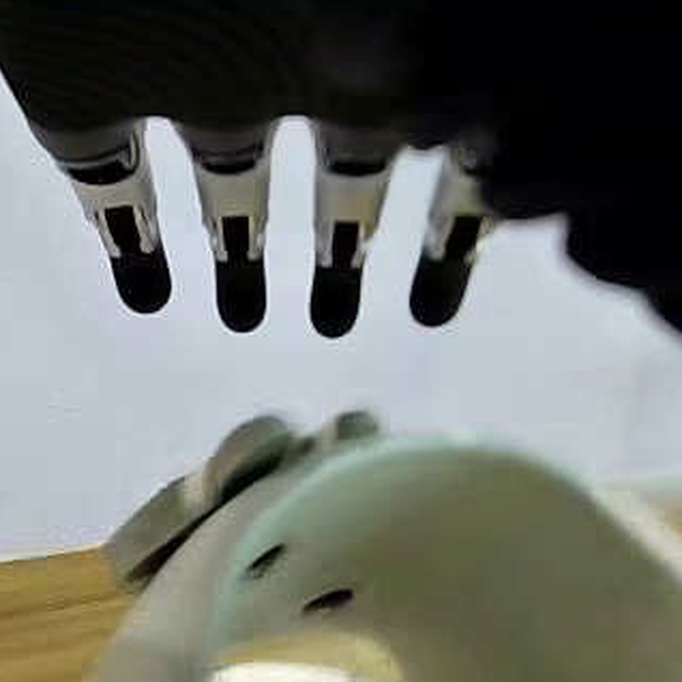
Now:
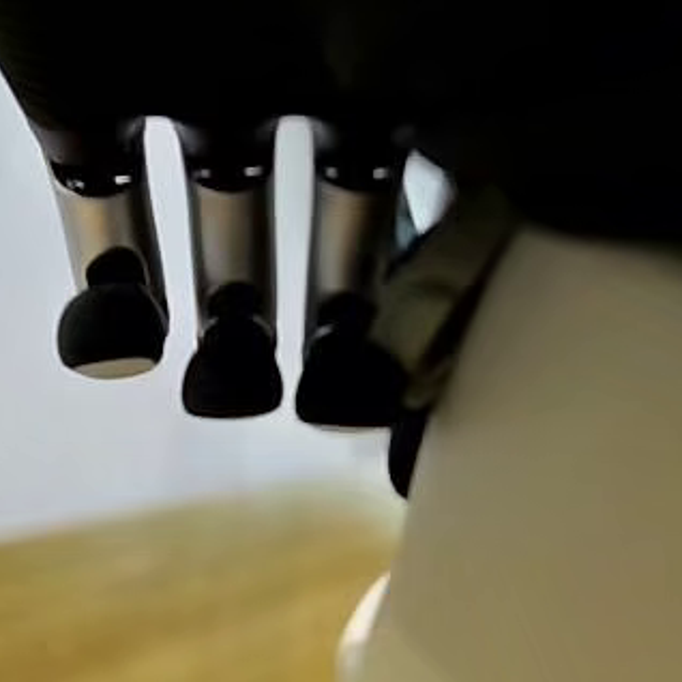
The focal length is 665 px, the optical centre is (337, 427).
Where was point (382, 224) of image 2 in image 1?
on the gripper
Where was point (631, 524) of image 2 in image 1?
out of view
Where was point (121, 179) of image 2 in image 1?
on the gripper
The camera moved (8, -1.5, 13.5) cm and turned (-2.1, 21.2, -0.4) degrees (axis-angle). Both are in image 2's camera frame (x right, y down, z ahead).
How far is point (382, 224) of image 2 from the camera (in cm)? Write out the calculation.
Same point in image 1: it moves with the camera, so can't triangulate
Depth by eye: about 8.5 cm
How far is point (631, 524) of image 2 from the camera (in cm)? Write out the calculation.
Same point in image 1: out of view, so can't triangulate
Depth by eye: about 6.6 cm
